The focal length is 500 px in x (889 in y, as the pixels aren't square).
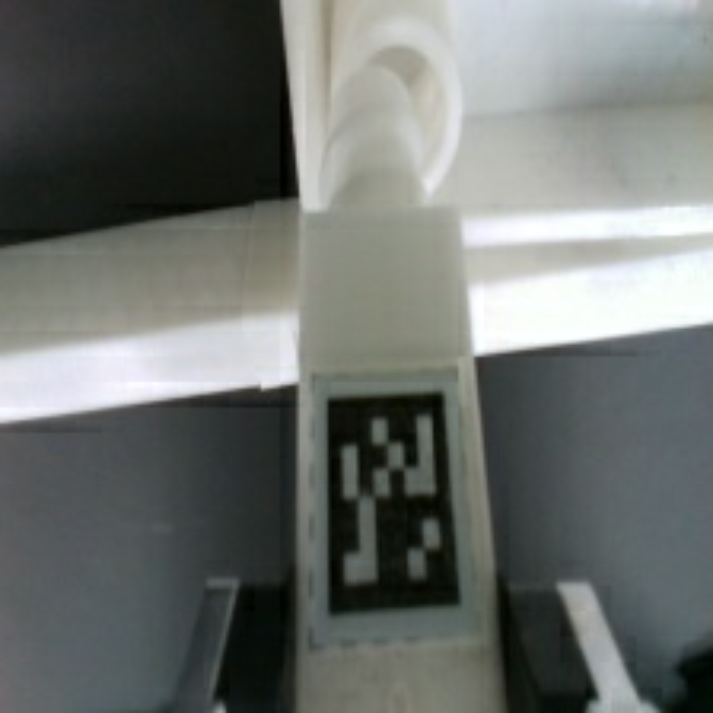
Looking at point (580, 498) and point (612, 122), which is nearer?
point (612, 122)

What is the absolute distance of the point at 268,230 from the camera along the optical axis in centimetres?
17.1

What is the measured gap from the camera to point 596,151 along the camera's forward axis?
152 millimetres

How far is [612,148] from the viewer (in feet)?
0.499

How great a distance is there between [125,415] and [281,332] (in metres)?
0.114

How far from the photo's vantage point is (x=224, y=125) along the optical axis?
0.162 metres

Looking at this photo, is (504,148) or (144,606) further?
(144,606)

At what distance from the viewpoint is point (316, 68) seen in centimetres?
12.3

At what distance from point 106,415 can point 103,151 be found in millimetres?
93

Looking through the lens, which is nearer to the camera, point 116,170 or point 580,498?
point 116,170

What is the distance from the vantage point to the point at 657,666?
0.391 m

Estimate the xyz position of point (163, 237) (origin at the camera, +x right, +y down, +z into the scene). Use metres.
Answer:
(-0.069, -0.022, 0.176)

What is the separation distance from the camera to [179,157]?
167mm

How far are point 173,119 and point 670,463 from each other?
249 millimetres

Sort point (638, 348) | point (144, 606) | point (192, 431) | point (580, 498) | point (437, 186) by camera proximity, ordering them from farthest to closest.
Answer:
point (144, 606) → point (580, 498) → point (192, 431) → point (638, 348) → point (437, 186)

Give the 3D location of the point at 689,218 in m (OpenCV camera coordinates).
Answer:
(0.094, -0.021, 0.145)

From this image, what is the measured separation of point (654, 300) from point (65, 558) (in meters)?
0.311

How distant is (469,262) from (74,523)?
9.43 inches

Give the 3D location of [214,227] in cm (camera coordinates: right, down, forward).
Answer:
(-5.1, -2.4, 17.5)

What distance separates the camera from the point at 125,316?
6.48 inches

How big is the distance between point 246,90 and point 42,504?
7.86 inches

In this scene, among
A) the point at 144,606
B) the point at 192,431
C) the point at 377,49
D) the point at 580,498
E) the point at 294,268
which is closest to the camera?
the point at 377,49

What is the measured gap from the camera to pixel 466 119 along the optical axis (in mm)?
159
